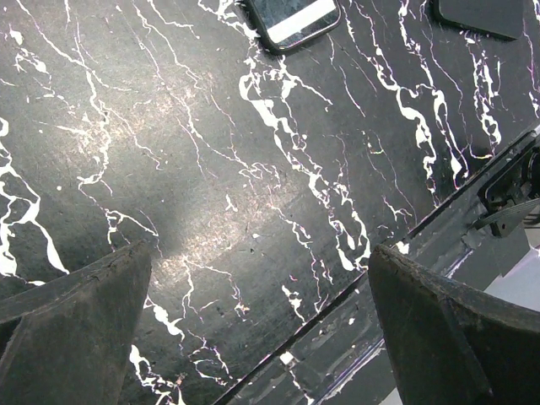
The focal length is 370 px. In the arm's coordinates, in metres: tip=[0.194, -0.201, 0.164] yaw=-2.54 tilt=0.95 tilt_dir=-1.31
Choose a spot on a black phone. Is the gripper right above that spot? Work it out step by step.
Black phone: pixel (292, 21)
Going straight down, the gripper lands at: (179, 227)
Gap right in the picture ≈ 0.093 m
Gap up in the picture ≈ 0.176 m
Picture right, in the arm's axes = (cos(yaw), sin(yaw)) = (cos(-2.54), sin(-2.54)) = (-0.824, -0.566)
Picture up, in the arm's axes = (-sin(yaw), cos(yaw)) = (0.566, -0.824)
Move = gap right × picture right + gap up × picture up = 0.093 × (-0.824, -0.566) + 0.176 × (0.566, -0.824) = (0.023, -0.198) m
New position = tip + move = (0.194, -0.201) + (0.023, -0.198) = (0.217, -0.399) m
Distance to move = √(0.023² + (-0.198)²) = 0.199 m
Lined up (within 0.02 m)? 0.199 ≥ 0.02, so no
